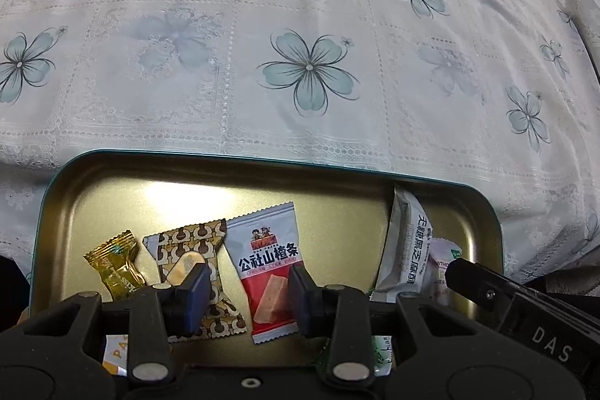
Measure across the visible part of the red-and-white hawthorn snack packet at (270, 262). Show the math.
Real size ≈ 7.9 cm
Opposite edges: (255, 212), (291, 333)
Size in pixels = √((291 − 255)² + (333 − 212)²) = 126 px
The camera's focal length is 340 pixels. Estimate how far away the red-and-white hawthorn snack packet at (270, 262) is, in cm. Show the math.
Distance = focal length × real size ÷ size in pixels = 340 × 7.9 ÷ 126 = 21.3 cm
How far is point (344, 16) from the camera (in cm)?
27.3
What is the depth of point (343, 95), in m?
0.25
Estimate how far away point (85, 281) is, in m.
0.20
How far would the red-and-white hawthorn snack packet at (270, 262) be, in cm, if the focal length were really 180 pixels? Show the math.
Distance = focal length × real size ÷ size in pixels = 180 × 7.9 ÷ 126 = 11.3 cm
